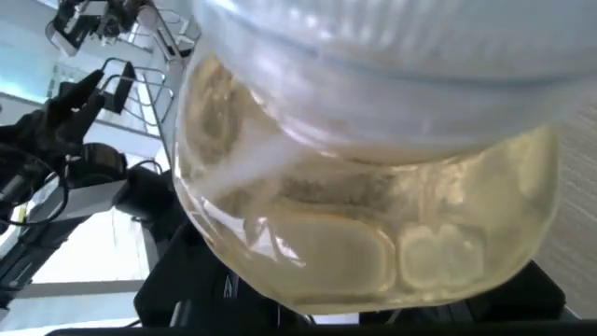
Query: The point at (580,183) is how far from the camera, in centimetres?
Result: 24
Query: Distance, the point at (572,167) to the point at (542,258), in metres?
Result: 0.08
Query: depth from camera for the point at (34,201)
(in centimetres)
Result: 67
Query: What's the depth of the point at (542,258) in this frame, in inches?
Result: 10
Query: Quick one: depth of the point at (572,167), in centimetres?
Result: 25
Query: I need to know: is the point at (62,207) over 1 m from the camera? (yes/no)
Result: No
